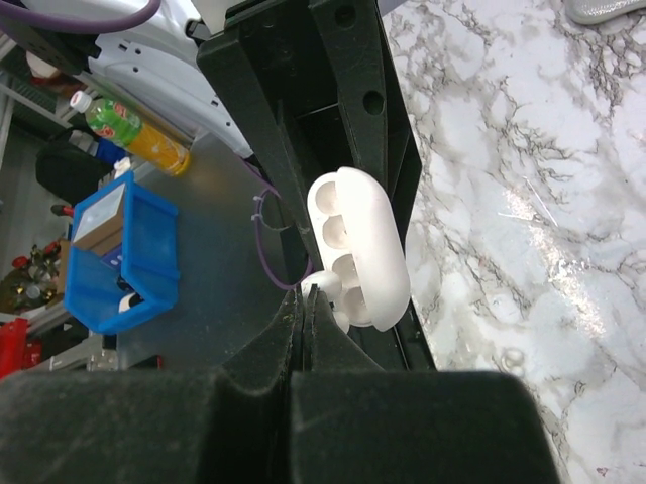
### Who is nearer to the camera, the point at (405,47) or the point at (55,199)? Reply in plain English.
The point at (405,47) sits closer.

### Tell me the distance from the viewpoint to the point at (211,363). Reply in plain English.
The camera is 597 millimetres from the point at (211,363).

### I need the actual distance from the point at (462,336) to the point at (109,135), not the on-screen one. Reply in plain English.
About 638 millimetres.

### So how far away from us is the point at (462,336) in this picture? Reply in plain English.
Somewhere near 439 millimetres.

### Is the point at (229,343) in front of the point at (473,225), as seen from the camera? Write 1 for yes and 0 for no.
0

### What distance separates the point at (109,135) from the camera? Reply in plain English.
About 669 millimetres from the camera.

